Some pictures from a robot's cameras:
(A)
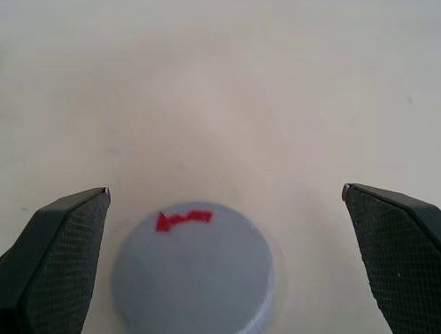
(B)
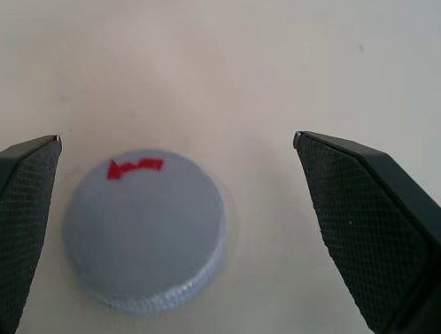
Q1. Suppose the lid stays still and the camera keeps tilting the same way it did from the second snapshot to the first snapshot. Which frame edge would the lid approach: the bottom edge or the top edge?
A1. The bottom edge

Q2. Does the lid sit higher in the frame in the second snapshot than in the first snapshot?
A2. Yes

